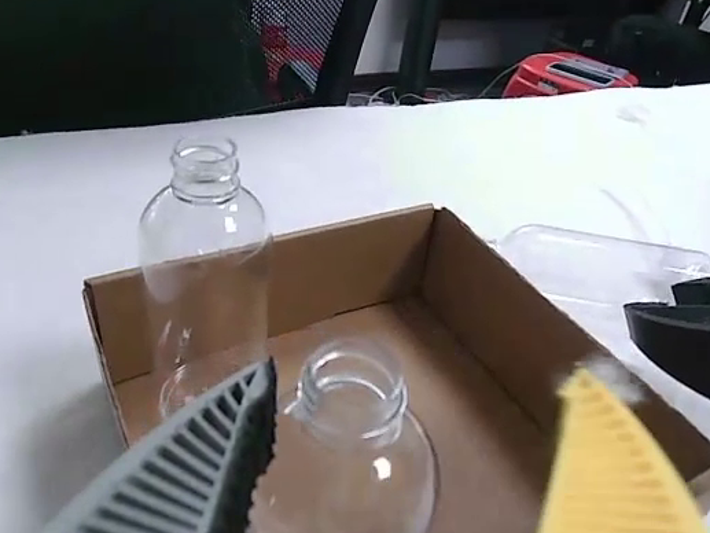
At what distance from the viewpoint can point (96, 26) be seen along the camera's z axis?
0.476 m

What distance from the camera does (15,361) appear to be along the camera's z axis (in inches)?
9.68

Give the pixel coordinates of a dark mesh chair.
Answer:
[294,4]

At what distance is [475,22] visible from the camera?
2.176 m

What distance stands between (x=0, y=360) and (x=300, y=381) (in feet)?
0.398

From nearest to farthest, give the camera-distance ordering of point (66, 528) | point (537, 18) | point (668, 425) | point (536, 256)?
point (66, 528) → point (668, 425) → point (536, 256) → point (537, 18)

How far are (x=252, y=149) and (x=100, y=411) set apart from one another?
0.219m

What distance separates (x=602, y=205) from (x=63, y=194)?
0.328 m

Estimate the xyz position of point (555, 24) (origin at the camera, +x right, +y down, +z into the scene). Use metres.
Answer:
(0.699, -0.848, 2.200)

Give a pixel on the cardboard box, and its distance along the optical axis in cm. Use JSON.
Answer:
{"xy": [338, 267], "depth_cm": 26.7}

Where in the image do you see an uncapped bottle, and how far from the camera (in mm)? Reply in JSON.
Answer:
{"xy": [344, 459], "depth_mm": 230}

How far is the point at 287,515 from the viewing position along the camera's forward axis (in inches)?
8.30

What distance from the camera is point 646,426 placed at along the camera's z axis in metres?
0.206

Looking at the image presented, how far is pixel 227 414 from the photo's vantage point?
0.341 ft

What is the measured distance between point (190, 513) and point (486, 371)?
0.667ft

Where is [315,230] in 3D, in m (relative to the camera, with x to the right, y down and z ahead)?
(-0.016, -0.015, 0.250)

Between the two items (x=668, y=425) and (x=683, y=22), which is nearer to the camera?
(x=668, y=425)

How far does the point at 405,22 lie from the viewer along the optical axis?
6.752ft

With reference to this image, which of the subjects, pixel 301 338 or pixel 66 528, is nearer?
pixel 66 528

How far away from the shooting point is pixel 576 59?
1.629m
